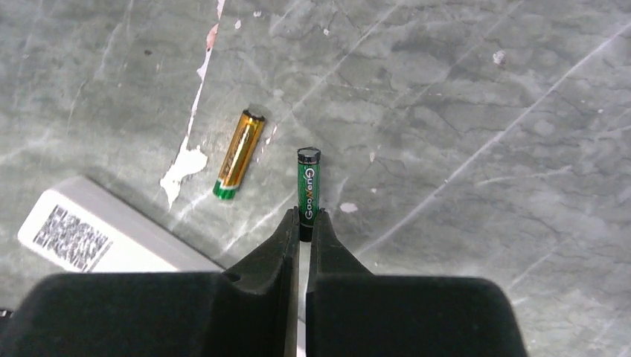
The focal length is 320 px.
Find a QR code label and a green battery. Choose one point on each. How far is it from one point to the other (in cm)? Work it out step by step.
QR code label: pixel (66, 236), depth ≈ 14.3 cm
Green battery: pixel (309, 154), depth ≈ 13.2 cm
Gap across the image ≈ 11.5 cm
Depth gap = 14.3 − 13.2 = 1.1 cm
Distance = √(gap across the image² + depth gap²) = √(11.5² + 1.1²) = 11.6 cm
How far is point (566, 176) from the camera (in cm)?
15.8
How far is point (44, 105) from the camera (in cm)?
14.3
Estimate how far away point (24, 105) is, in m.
0.143
